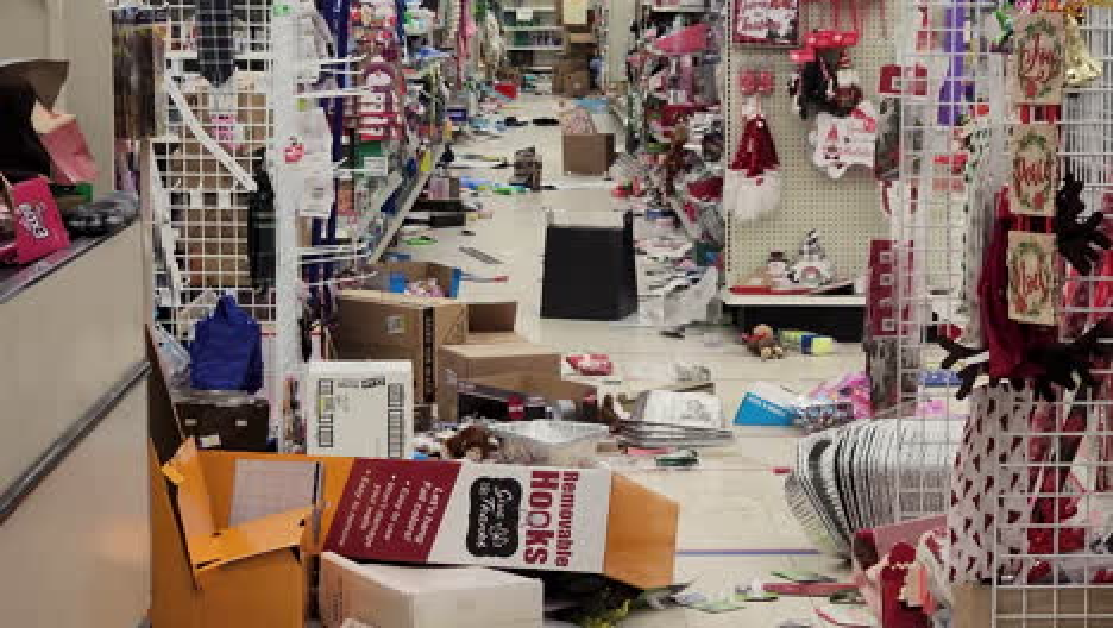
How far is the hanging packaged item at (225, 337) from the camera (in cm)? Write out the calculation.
Edges: (225, 294), (225, 391)
Real span ≈ 26.6 cm
Span in the image = 391 - 294 = 97 px
Focal length ≈ 2030 px
Depth = focal length · real span / span in the image = 2030 · 26.6 / 97 = 556.7 cm
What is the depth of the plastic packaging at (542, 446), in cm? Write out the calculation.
Edges: (489, 427), (609, 433)
Real span ≈ 33.9 cm
Span in the image = √((609 - 489)² + (433 - 427)²) = 120 px
Depth = focal length · real span / span in the image = 2030 · 33.9 / 120 = 573.5 cm
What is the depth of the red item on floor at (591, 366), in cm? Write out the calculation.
Edges: (566, 363), (613, 363)
Real span ≈ 19.8 cm
Span in the image = 613 - 566 = 47 px
Depth = focal length · real span / span in the image = 2030 · 19.8 / 47 = 855.2 cm
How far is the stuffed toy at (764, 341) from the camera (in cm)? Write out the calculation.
Edges: (743, 341), (780, 341)
Real span ≈ 16.0 cm
Span in the image = 780 - 743 = 37 px
Depth = focal length · real span / span in the image = 2030 · 16.0 / 37 = 877.8 cm
